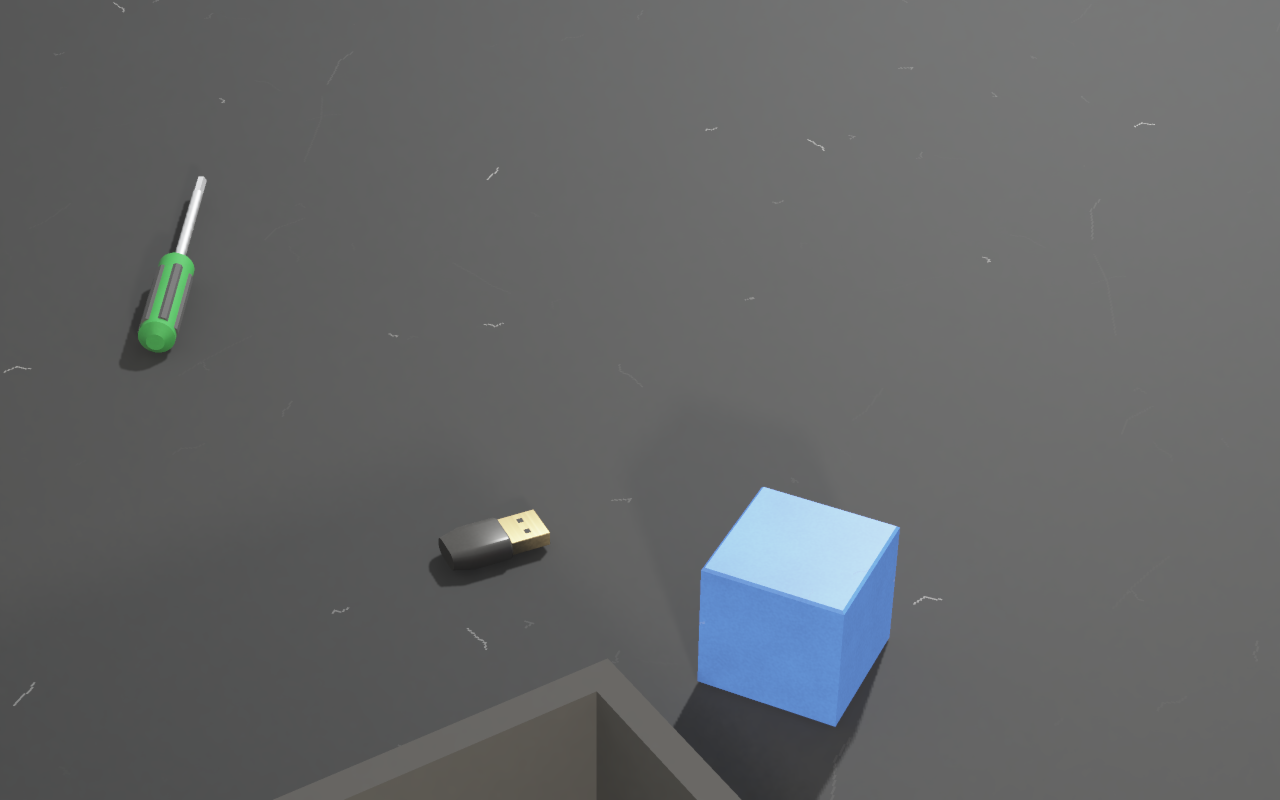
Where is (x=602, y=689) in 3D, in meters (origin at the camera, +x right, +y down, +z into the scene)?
(-0.008, 0.063, 0.510)

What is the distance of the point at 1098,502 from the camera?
0.689m

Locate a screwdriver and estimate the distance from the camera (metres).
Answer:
(171, 286), 0.756 metres

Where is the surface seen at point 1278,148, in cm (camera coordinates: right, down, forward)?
(23.6, -9.3, 86.4)

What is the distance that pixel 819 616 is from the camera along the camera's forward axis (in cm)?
59.0

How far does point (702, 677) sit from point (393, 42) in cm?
39.2

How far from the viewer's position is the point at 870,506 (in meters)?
0.686

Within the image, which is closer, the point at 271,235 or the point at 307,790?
the point at 307,790

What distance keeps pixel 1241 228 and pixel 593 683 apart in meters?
0.396

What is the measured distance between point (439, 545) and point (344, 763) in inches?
3.42

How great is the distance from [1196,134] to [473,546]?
0.362 m

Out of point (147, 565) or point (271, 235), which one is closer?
point (147, 565)

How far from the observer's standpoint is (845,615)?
0.588 metres

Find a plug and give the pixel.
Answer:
(493, 540)

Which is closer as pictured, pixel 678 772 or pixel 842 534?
pixel 678 772

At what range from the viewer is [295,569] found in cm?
66.0

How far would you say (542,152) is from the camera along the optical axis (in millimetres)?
856

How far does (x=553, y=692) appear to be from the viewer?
50.9cm

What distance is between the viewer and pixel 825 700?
60.5 cm
